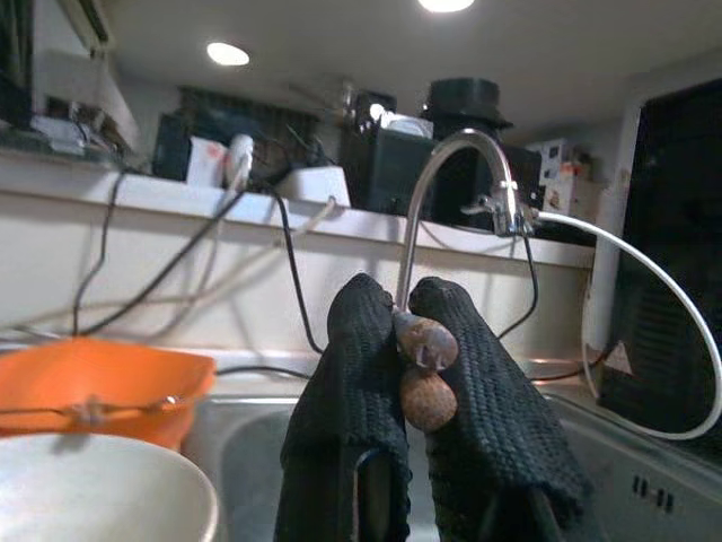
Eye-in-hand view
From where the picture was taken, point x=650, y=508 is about 0.505 meters away.
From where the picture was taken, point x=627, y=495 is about 0.527 meters away.
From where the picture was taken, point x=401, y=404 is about 0.065 meters away.
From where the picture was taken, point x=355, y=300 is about 0.087 meters away.
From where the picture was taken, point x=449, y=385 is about 0.066 meters away.
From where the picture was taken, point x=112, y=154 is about 0.471 meters away.
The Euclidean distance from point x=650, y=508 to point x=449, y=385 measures 0.585 meters.
